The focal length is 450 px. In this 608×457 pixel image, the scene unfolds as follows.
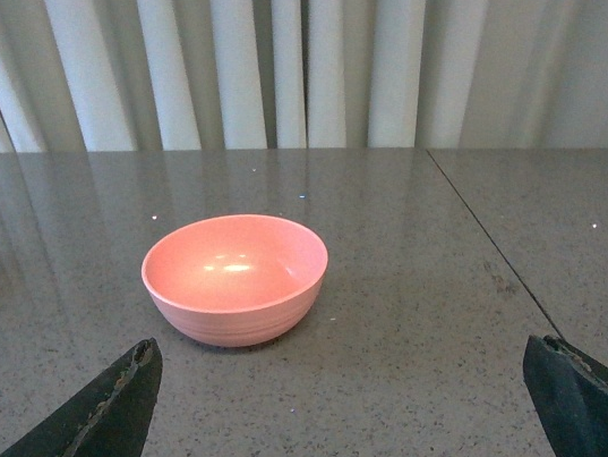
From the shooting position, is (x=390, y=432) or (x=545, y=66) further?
(x=545, y=66)

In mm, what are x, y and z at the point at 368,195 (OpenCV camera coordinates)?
(80, -40, 567)

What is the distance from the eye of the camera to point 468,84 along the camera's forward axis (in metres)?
0.689

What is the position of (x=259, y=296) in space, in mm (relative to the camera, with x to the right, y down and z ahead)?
(-37, 57, 376)

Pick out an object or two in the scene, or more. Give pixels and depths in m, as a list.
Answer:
- bowl (233, 277): 0.392 m

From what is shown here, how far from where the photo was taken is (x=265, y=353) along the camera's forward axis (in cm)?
31.9

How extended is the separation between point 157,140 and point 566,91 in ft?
2.162

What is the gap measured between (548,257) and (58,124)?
0.736 m

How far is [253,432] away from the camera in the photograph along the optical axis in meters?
0.259

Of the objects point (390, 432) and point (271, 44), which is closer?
point (390, 432)

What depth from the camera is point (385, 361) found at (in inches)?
12.26

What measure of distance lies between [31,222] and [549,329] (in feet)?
1.745

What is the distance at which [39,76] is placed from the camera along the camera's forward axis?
69.9 centimetres

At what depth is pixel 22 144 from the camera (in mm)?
730

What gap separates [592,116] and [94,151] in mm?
794

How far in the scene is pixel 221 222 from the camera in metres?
0.387

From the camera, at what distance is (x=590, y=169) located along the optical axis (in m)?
0.641

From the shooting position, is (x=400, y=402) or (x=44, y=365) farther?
(x=44, y=365)
